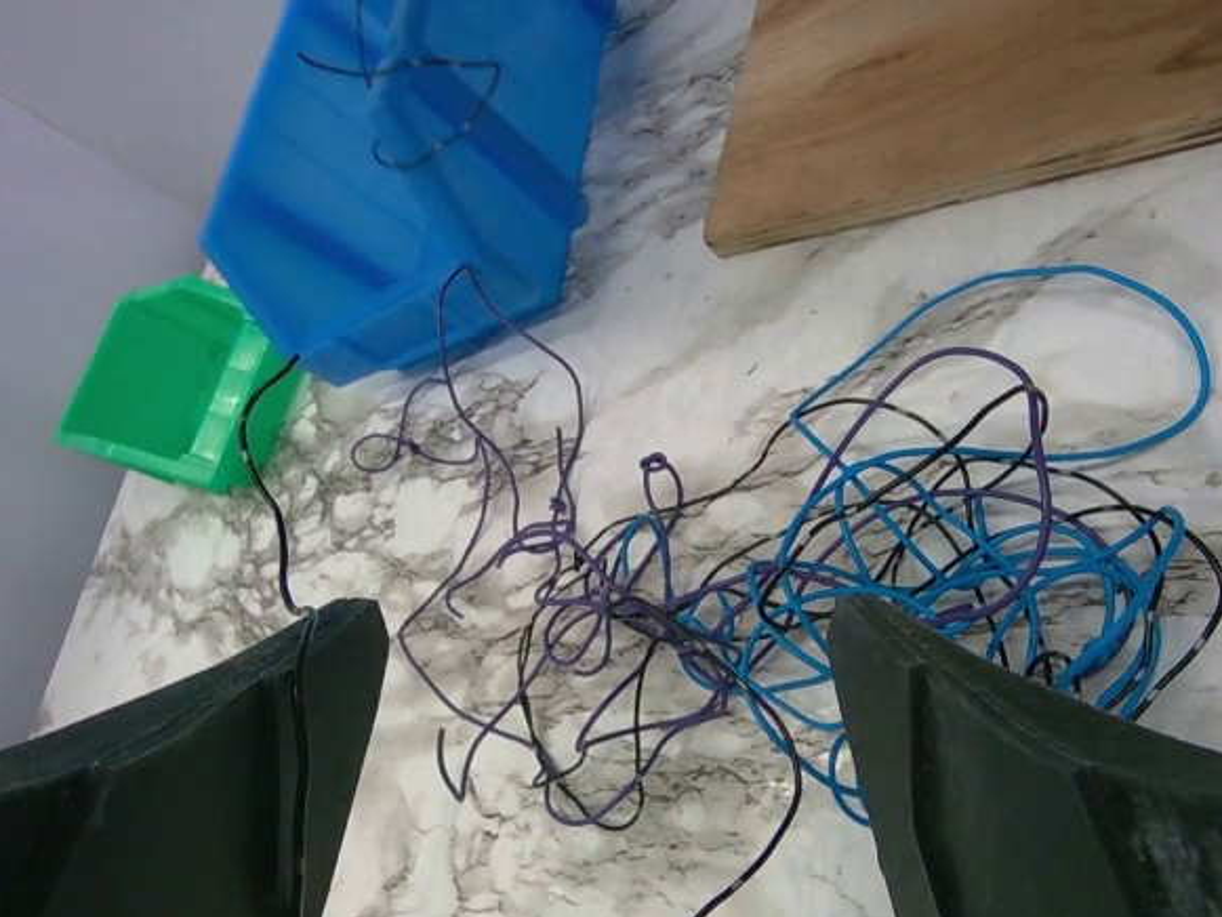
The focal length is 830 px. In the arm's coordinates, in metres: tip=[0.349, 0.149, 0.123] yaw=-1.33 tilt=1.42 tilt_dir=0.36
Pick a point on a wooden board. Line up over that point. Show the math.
Wooden board: pixel (882, 110)
Where the gripper would land: (863, 733)
Gap right in the image ≈ 0.049 m
Gap up in the image ≈ 0.199 m
Image right, in the arm's axes = (cos(yaw), sin(yaw)) = (cos(-1.33), sin(-1.33)) = (0.238, -0.971)
Image up, in the arm's axes = (-sin(yaw), cos(yaw)) = (0.971, 0.238)
Move = gap right × image right + gap up × image up = 0.049 × (0.238, -0.971) + 0.199 × (0.971, 0.238) = (0.205, 0.000) m
Target = tip + move = (0.349, 0.149) + (0.205, 0.000) = (0.554, 0.149) m
Distance to move = √(0.205² + 0.000²) = 0.205 m
Lined up before moving (within 0.02 m)? 0.205 ≥ 0.02, so no
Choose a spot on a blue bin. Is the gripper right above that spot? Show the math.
Blue bin: pixel (335, 247)
Where the gripper would land: (863, 733)
Gap right in the image ≈ -0.228 m
Gap up in the image ≈ 0.283 m
Image right, in the arm's axes = (cos(yaw), sin(yaw)) = (cos(-1.33), sin(-1.33)) = (0.238, -0.971)
Image up, in the arm's axes = (-sin(yaw), cos(yaw)) = (0.971, 0.238)
Move = gap right × image right + gap up × image up = -0.228 × (0.238, -0.971) + 0.283 × (0.971, 0.238) = (0.221, 0.289) m
Target = tip + move = (0.349, 0.149) + (0.221, 0.289) = (0.570, 0.438) m
Distance to move = √(0.221² + 0.289²) = 0.364 m
Lined up (within 0.02 m)? 0.364 ≥ 0.02, so no
